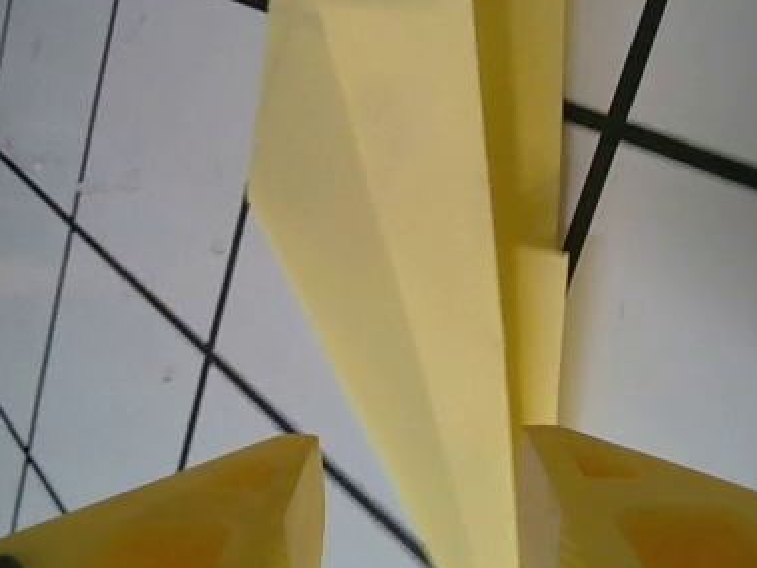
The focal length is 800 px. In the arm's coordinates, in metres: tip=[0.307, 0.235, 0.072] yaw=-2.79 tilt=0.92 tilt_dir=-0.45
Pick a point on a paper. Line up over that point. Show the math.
Paper: pixel (406, 181)
Where the gripper would land: (653, 410)
Gap right in the picture: about -0.045 m
Gap up in the picture: about 0.044 m
Picture right, in the arm's axes = (cos(yaw), sin(yaw)) = (cos(-2.79), sin(-2.79)) = (-0.939, -0.344)
Picture up, in the arm's axes = (-sin(yaw), cos(yaw)) = (0.344, -0.939)
Move = gap right * picture right + gap up * picture up = -0.045 * (-0.939, -0.344) + 0.044 * (0.344, -0.939) = (0.057, -0.026) m
Goal = tip + move = (0.307, 0.235) + (0.057, -0.026) = (0.364, 0.209) m
Length of the move = sqrt(0.057^2 + (-0.026)^2) = 0.063 m
Lined up before moving (within 0.02 m)? 0.063 >= 0.02, so no
